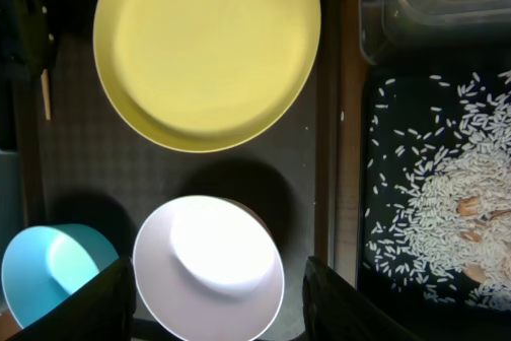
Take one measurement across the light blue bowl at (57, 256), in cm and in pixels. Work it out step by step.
Physical span ≈ 10.5 cm
Edges: (5, 295), (90, 228)
Span in pixels = √((90 − 5)² + (295 − 228)²) = 108 px
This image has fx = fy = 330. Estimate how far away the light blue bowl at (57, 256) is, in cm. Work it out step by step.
Depth = focal length × physical span ÷ span in pixels = 330 × 10.5 ÷ 108 = 32.1 cm
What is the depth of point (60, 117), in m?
0.322
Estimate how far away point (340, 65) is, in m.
0.242
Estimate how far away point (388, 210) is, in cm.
24.5
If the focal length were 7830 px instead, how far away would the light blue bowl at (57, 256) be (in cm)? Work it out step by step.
Depth = focal length × physical span ÷ span in pixels = 7830 × 10.5 ÷ 108 = 761.2 cm
